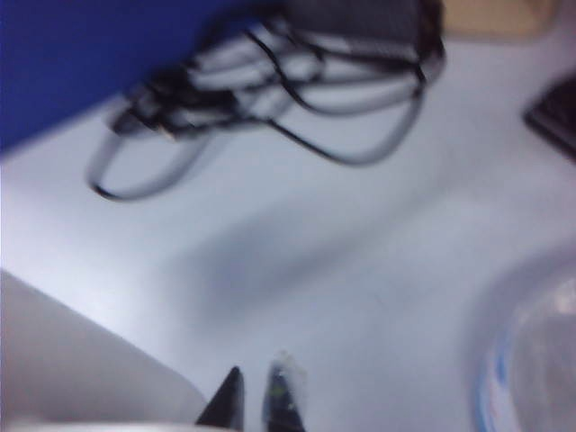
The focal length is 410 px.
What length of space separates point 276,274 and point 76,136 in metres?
0.232

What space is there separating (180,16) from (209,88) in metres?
0.061

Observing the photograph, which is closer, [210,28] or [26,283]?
[26,283]

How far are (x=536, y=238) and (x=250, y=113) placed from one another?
212mm

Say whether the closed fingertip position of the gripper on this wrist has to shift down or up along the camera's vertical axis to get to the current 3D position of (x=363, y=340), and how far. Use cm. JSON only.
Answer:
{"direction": "down", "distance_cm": 2.7}

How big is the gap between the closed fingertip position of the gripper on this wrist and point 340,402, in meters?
0.115

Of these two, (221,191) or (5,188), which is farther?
(5,188)

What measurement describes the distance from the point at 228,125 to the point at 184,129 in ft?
0.113

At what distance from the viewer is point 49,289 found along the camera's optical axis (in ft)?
0.878

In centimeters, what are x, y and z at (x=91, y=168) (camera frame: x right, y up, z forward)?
(-15.9, 3.6, 32.4)

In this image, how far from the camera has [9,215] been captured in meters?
0.315

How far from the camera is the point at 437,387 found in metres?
0.189

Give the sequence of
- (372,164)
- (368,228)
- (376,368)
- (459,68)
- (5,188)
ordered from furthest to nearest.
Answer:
(5,188) > (459,68) > (372,164) > (368,228) > (376,368)

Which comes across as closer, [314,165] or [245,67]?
[314,165]

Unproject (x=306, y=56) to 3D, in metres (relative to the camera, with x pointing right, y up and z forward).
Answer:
(0.011, 0.130, 0.338)

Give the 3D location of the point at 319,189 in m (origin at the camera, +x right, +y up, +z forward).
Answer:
(0.017, 0.016, 0.267)

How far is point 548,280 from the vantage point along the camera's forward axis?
20.5cm

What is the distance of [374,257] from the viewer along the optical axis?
9.11 inches

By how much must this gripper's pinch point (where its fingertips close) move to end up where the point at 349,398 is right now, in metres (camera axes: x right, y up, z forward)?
(0.035, -0.049, 0.098)

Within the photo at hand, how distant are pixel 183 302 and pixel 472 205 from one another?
178mm

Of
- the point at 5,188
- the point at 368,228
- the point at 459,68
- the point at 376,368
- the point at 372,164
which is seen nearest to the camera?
the point at 376,368

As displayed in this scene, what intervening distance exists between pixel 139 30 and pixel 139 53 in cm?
2.0

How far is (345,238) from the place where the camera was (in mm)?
243

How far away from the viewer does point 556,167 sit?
239 mm

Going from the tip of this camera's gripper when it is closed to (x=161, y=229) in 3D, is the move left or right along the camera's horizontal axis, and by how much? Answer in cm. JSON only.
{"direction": "left", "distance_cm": 8.0}

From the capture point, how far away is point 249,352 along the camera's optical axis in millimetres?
217

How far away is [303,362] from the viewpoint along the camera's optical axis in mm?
208
